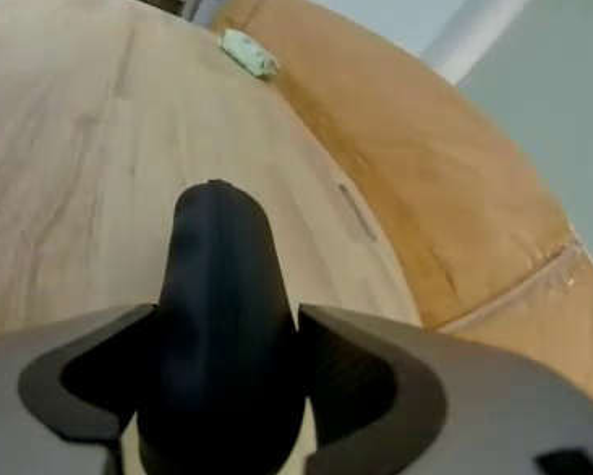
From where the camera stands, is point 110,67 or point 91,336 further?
point 110,67

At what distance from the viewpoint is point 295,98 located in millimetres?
602

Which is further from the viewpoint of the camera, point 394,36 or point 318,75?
point 318,75

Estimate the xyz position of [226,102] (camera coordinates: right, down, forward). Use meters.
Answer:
(-0.105, -0.214, 0.338)

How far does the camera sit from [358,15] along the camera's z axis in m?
0.511

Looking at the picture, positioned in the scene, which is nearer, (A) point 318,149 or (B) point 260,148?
(B) point 260,148

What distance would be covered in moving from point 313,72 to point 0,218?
69.0 centimetres

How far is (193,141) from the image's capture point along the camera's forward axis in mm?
236

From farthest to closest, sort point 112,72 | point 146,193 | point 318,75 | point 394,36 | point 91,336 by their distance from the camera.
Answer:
point 318,75 > point 394,36 > point 112,72 > point 146,193 > point 91,336

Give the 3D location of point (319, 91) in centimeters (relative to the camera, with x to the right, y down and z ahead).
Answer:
(7.5, -35.7, 55.2)

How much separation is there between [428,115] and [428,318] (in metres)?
0.339

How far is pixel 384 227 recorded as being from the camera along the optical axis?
46.1cm

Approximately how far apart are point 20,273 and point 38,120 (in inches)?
5.34

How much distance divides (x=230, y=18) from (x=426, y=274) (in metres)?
1.268

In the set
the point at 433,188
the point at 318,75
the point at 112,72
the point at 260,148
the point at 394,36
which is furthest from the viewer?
the point at 318,75

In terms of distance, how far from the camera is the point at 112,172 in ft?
0.489

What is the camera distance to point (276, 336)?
0.361 ft

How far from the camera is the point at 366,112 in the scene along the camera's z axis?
18.84 inches

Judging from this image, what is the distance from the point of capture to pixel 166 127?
216 mm

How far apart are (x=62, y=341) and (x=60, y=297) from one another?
67 mm

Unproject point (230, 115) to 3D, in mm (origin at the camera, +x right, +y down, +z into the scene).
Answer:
(-93, -182, 325)

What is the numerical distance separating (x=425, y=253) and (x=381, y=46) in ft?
1.419

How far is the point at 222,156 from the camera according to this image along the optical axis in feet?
0.849
